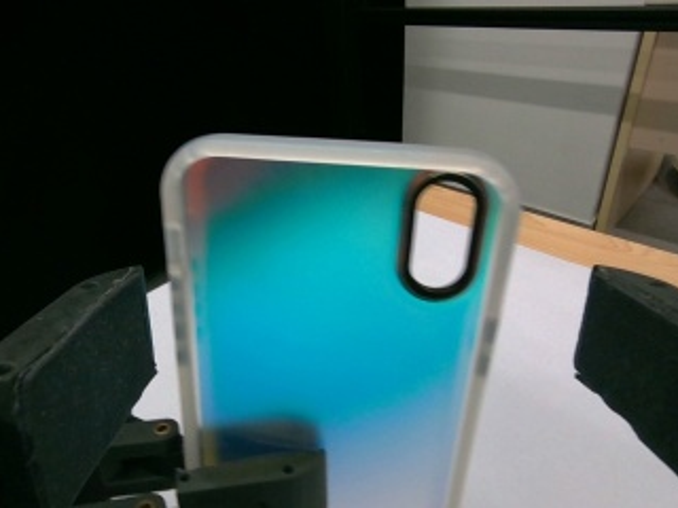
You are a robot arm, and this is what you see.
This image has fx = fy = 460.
Which is nearer to us in this shot, the surface at (x=577, y=81) or the surface at (x=596, y=343)?

The surface at (x=596, y=343).

Tell me the distance between the camera and the surface at (x=498, y=94). Answer in inches.

About 57.1 inches from the camera.

Please report the distance between the lens and the surface at (x=215, y=303). Answer in inches.

The depth is 4.4 inches.

What's the range from the camera to the surface at (x=361, y=170) in inches?

The depth is 3.8 inches.

Please identify which of the surface at (x=172, y=439) and the surface at (x=473, y=479) is nearest the camera.

The closer one is the surface at (x=172, y=439).

